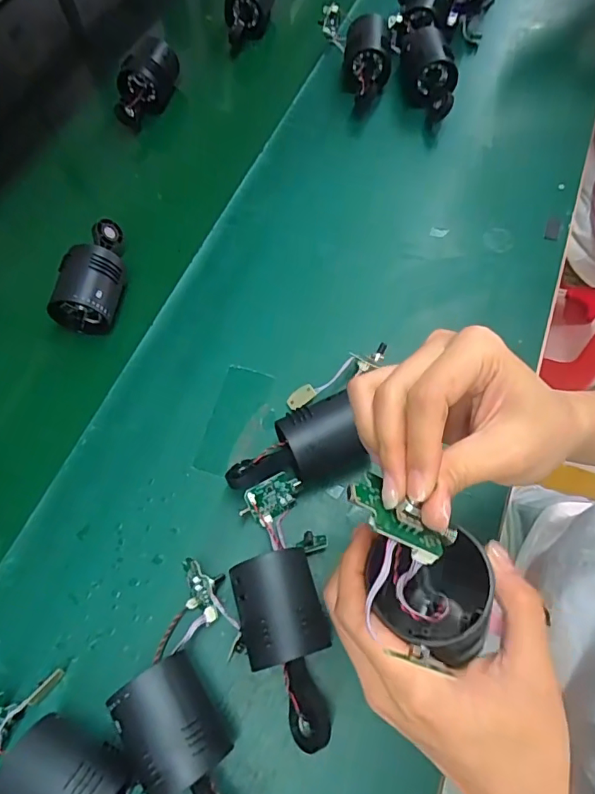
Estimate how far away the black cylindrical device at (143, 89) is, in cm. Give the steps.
Edges: (165, 41), (124, 124)
Actual span ≈ 11.4 cm
Apparent span = √((165 − 124)² + (124 − 41)²) = 93 px
Focal length ≈ 500 px
Depth = focal length × actual span ÷ apparent span = 500 × 11.4 ÷ 93 = 61.3 cm
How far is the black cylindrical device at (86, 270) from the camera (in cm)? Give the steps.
Edges: (110, 219), (76, 332)
Actual span ≈ 11.3 cm
Apparent span = √((110 − 76)² + (332 − 219)²) = 118 px
Depth = focal length × actual span ÷ apparent span = 500 × 11.3 ÷ 118 = 47.9 cm
